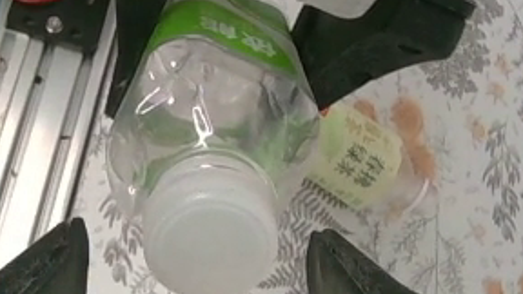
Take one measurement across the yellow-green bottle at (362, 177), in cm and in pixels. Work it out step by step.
Actual size ≈ 6.3 cm
Opposite edges: (347, 204), (391, 131)
Size in the image = √((391 - 347)² + (204 - 131)²) = 85 px
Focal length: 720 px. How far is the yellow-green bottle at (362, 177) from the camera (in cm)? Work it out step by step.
Depth = focal length · actual size / size in the image = 720 · 6.3 / 85 = 53.4 cm
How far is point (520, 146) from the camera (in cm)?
62.2
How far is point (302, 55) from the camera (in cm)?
26.2
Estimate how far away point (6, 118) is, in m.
0.52
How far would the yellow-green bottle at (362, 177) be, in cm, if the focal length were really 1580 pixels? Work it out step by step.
Depth = focal length · actual size / size in the image = 1580 · 6.3 / 85 = 117.1 cm
